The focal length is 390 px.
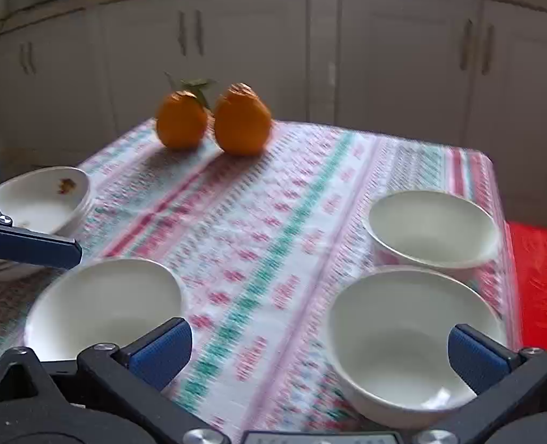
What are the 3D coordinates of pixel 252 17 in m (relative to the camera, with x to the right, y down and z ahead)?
(-0.073, -0.583, 1.039)

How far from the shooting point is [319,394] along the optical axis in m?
0.23

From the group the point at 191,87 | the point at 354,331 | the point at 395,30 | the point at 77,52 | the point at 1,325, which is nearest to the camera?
the point at 354,331

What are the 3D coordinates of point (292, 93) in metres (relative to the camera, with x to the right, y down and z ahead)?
(0.051, -0.379, 1.134)

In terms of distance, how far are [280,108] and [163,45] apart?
0.45m

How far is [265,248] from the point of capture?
363 mm

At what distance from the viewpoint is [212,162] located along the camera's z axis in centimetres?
51.5

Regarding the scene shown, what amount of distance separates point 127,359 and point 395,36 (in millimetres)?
1061

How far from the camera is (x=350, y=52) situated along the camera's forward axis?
101.3cm

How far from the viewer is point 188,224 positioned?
399mm

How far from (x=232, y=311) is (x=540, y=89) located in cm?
103.3

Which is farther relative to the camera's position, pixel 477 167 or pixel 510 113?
pixel 510 113

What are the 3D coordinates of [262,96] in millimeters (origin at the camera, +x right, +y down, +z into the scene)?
(-40, -379, 1171)

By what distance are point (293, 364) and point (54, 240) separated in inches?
6.66

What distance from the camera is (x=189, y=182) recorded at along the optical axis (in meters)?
0.47

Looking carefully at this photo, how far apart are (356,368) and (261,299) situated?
99 mm

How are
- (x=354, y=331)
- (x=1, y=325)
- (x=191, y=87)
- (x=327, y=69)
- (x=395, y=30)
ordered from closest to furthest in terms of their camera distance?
(x=354, y=331) → (x=1, y=325) → (x=191, y=87) → (x=395, y=30) → (x=327, y=69)

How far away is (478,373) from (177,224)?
34.1cm

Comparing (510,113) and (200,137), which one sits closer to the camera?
(200,137)

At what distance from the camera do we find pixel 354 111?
3.619ft

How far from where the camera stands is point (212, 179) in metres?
0.48

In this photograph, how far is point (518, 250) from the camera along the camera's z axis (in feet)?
1.15

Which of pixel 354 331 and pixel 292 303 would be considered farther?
pixel 292 303
